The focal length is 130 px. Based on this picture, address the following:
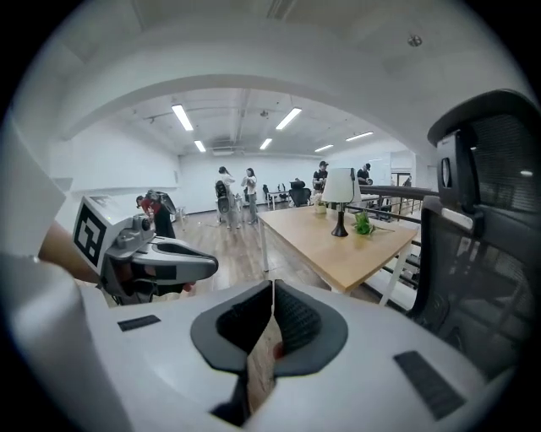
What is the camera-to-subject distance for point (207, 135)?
14.643 ft

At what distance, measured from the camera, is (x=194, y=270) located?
141 millimetres

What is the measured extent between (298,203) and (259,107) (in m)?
3.47

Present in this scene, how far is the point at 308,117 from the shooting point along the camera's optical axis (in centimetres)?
389.5

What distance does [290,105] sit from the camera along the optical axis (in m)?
3.32

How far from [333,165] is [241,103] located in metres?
5.44

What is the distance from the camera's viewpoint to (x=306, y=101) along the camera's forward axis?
303.4cm

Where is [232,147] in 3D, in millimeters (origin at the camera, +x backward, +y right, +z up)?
(-5611, -1992, 3407)

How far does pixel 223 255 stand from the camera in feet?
7.07

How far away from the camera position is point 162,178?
401.5 cm

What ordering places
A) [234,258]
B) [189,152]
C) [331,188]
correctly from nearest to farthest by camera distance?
[331,188], [234,258], [189,152]

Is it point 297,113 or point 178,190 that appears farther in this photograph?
point 178,190

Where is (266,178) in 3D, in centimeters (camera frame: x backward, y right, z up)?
(-634.7, -37.1, 198.0)

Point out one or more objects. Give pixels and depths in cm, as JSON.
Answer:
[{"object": "table lamp", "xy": [340, 196], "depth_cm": 58.5}]

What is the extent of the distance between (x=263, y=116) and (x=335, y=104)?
2.12 meters

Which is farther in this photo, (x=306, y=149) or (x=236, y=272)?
(x=306, y=149)

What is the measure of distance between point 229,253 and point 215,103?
3830 millimetres

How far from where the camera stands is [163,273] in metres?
0.12
